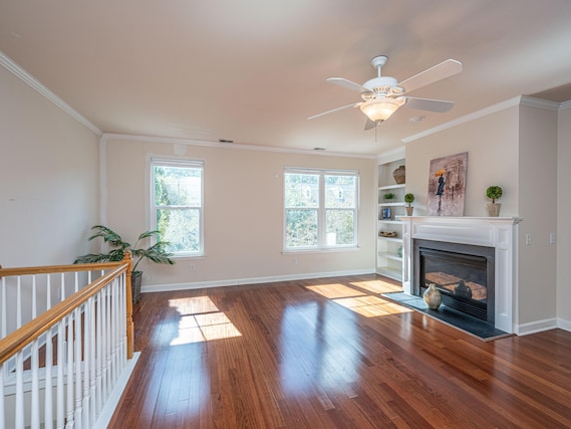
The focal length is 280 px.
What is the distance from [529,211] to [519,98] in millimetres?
1232

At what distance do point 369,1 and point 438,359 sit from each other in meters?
2.89

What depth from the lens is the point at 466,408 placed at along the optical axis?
1.90m

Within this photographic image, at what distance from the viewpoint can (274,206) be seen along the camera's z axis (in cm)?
526

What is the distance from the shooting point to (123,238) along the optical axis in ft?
14.7

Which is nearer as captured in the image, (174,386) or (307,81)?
(174,386)

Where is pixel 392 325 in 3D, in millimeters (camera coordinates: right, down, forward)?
(1277, 1315, 3274)

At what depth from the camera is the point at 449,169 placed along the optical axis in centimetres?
378

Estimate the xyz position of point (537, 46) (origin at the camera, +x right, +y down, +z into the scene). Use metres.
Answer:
(1.89, -1.25, 2.05)

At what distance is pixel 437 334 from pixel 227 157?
4069 millimetres

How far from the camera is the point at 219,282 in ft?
16.2

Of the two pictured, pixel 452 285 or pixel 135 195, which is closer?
pixel 452 285

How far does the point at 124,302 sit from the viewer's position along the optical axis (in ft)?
8.00

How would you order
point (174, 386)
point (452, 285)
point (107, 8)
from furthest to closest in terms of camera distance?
point (452, 285)
point (174, 386)
point (107, 8)

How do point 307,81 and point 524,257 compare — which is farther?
point 524,257

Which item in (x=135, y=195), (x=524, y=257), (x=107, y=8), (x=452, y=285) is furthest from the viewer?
(x=135, y=195)

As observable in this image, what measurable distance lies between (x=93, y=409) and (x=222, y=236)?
11.1 ft

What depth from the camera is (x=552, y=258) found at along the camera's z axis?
318cm

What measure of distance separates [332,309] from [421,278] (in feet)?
5.17

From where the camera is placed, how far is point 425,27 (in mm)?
1839

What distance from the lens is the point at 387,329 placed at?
3169 mm

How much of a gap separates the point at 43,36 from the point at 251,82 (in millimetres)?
1546

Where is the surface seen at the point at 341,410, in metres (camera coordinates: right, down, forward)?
(0.39, 1.35, 1.89)
